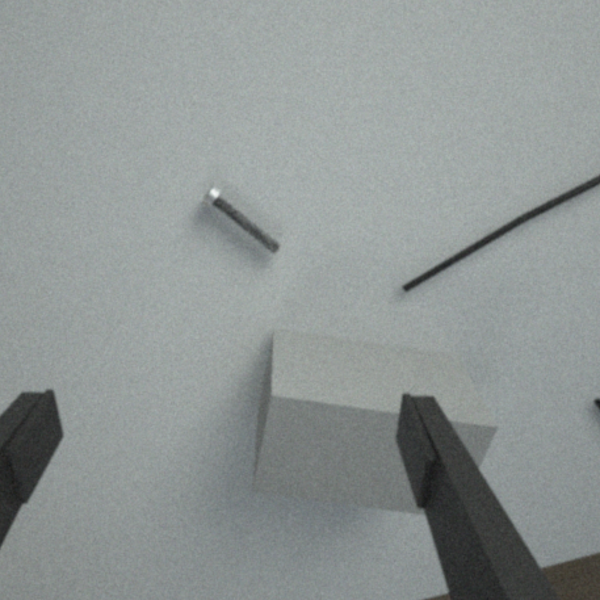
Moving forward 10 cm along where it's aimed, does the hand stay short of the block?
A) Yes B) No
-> B) No
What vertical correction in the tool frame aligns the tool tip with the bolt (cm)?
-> Up: 1.0 cm
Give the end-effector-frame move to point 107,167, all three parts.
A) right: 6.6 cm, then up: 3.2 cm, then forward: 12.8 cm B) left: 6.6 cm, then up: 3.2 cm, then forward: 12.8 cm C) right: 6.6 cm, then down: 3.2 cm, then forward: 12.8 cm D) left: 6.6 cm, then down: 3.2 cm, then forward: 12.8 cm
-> B) left: 6.6 cm, then up: 3.2 cm, then forward: 12.8 cm
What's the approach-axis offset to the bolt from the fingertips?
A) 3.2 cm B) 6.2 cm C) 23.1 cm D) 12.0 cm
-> D) 12.0 cm
